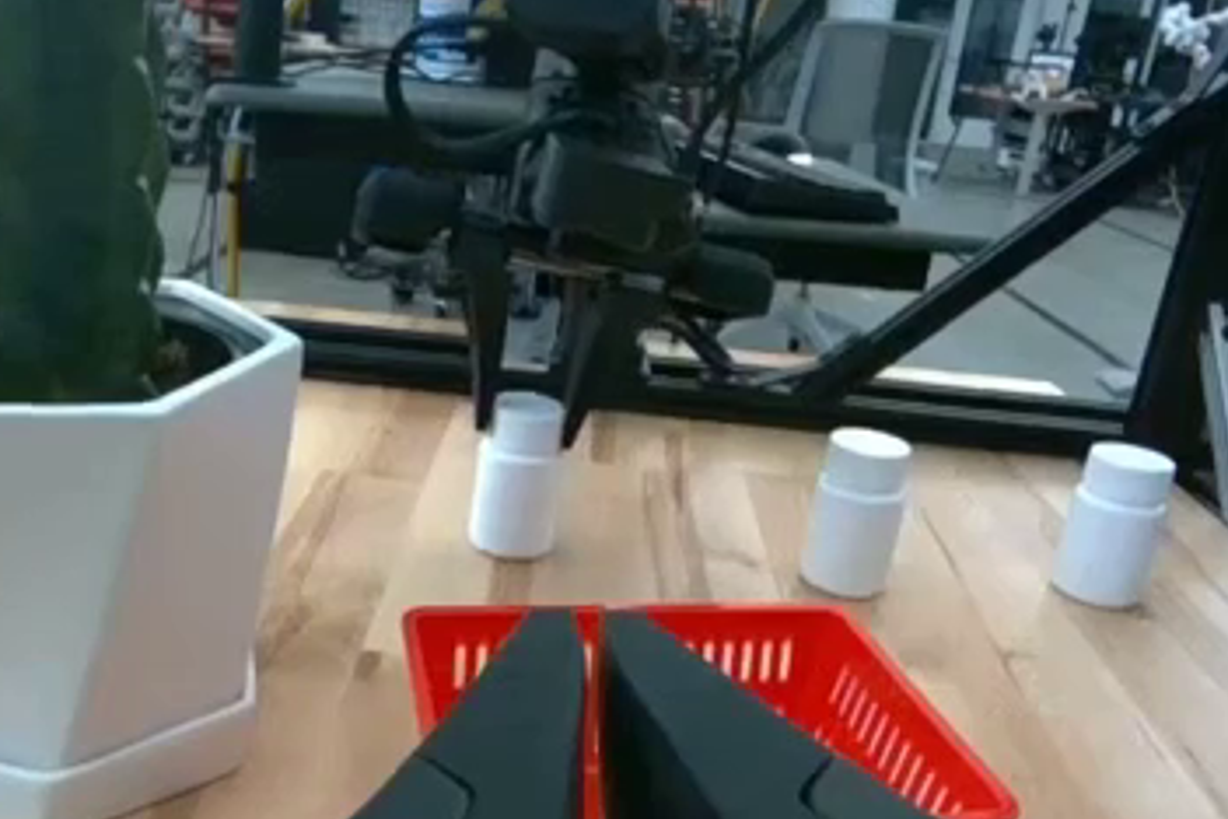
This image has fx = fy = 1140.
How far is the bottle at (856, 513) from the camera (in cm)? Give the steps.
Real size ≈ 4.2 cm
Edges: (812, 502), (900, 524)
Apparent size = sqrt((900 - 812)^2 + (524 - 502)^2) = 91 px
Depth = focal length * real size / apparent size = 1140 * 4.2 / 91 = 52.6 cm
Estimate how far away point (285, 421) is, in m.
0.361
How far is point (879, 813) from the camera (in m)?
0.066
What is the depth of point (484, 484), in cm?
54.6
